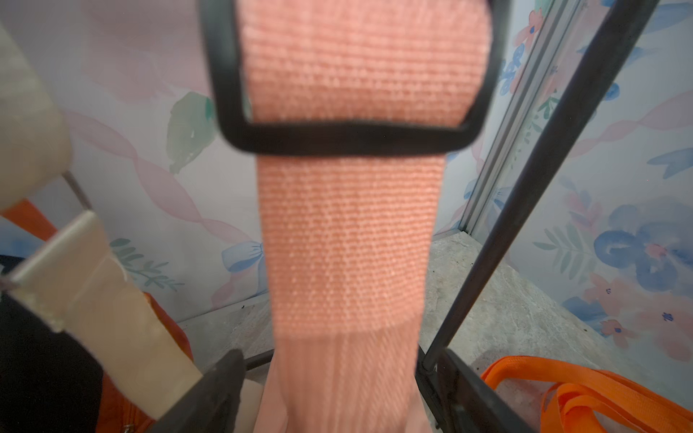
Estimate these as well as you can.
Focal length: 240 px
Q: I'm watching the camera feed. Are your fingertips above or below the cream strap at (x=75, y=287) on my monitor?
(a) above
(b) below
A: b
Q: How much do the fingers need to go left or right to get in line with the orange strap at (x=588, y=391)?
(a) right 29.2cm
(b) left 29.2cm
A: a
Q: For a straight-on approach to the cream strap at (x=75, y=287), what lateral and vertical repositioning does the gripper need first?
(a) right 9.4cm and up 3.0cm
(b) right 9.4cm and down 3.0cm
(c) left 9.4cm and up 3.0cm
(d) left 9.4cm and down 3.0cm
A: c
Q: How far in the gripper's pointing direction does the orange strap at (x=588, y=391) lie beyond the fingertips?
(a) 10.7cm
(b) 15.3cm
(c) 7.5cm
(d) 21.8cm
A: a
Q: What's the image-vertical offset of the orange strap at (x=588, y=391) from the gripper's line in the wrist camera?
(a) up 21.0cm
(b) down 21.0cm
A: b
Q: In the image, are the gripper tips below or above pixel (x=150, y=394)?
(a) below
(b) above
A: b
